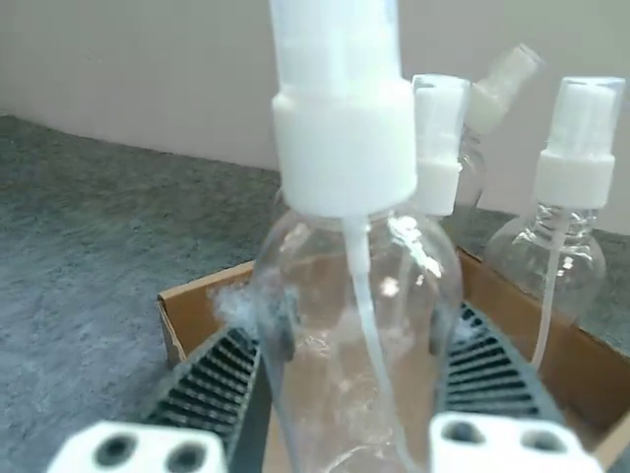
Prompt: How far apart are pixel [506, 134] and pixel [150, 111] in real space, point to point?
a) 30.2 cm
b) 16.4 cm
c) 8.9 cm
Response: a

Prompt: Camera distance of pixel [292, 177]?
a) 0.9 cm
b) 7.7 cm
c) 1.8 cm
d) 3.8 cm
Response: b

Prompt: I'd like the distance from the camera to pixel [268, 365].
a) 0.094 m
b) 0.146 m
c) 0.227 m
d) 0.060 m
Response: a

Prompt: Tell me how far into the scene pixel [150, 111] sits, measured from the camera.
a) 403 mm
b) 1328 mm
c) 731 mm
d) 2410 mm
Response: a

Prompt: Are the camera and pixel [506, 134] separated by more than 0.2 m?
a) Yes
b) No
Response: a

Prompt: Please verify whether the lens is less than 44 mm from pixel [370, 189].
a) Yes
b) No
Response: b

